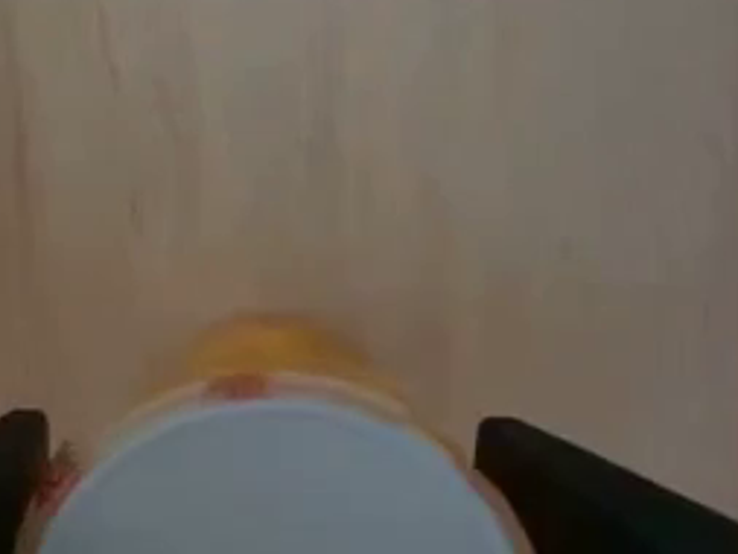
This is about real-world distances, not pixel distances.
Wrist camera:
distance between pixel (608, 491) and pixel (278, 444) ... 32 mm.
range to pixel (126, 225) ... 138 mm.
farther target (pixel (214, 459), pixel (404, 246)) ... Pixel (404, 246).
depth reading for pixel (68, 438) ... 141 mm.
farther one between pixel (608, 491) and pixel (450, 158) ... Pixel (450, 158).
depth to pixel (278, 444) ... 76 mm.
pixel (450, 158) ↔ pixel (126, 225) distance ... 49 mm.
